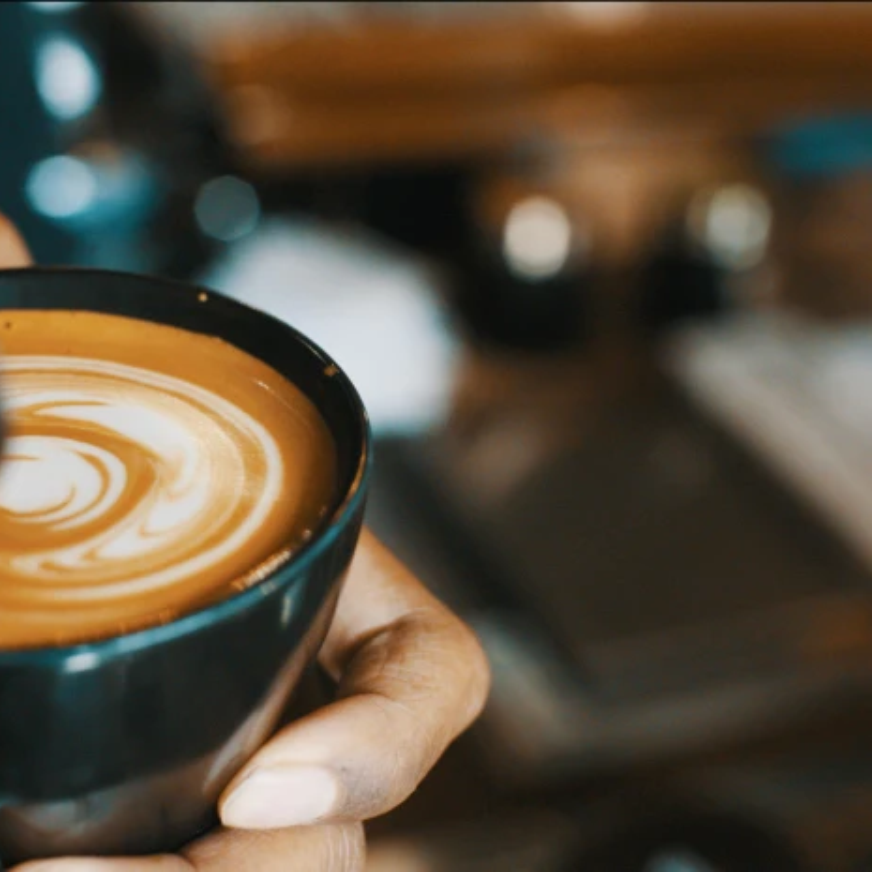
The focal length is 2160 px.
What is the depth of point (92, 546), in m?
0.38
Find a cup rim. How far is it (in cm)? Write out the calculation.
Pixel: (267, 571)
Edges: (42, 661), (289, 327)
Apparent size = √((289 - 42)² + (661 - 327)²) = 415 px
Real size ≈ 6.6 cm
Distance = focal length · real size / apparent size = 2160 · 6.6 / 415 = 34.4 cm
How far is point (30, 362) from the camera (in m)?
0.42
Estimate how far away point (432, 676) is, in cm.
43.1
